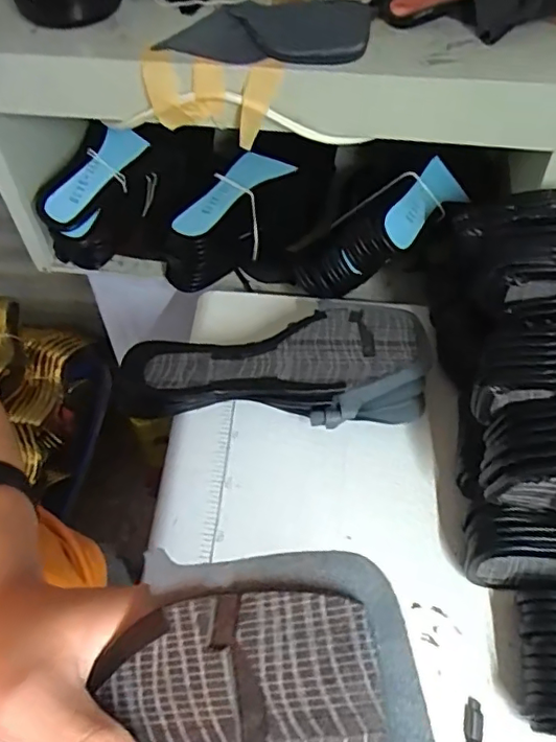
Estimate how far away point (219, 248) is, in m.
0.683
